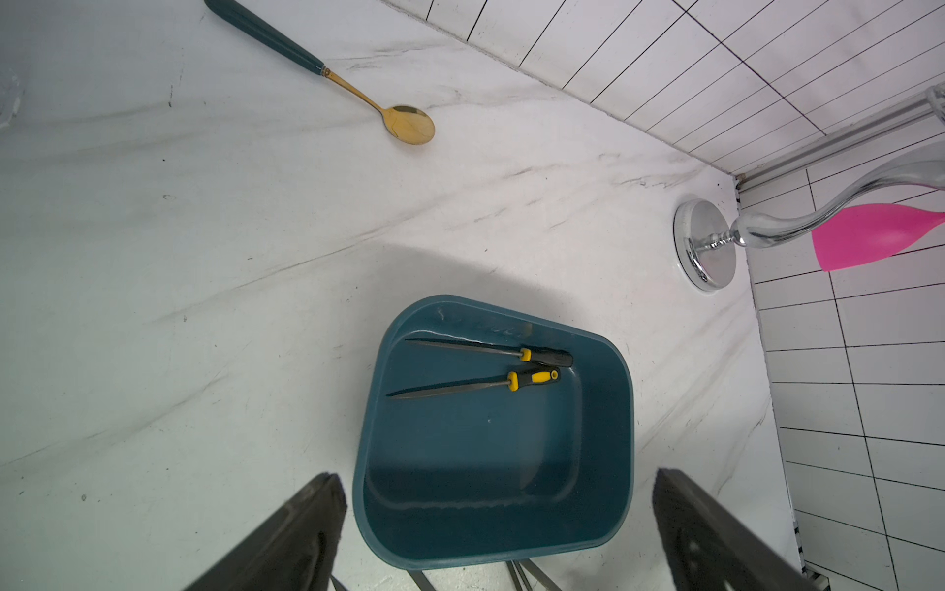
Give the two-axis move, ignoring depth, that centers the gripper on the green handle at pixel (280, 44).
Answer: 17.1 cm to the left and 13.9 cm up, then it's aligned.
Give the two-axis move, ignoring depth, that centers the gripper on the spoon at pixel (408, 124).
Answer: 7.6 cm to the left and 8.3 cm up, then it's aligned.
What is the forward (approach-axis) distance from the jaw tips to the green handle at pixel (280, 44)?
Answer: Approx. 27.0 cm.
How far must the end effector move forward until its tips are level with the spoon at pixel (408, 124)?
Answer: Roughly 29.4 cm.
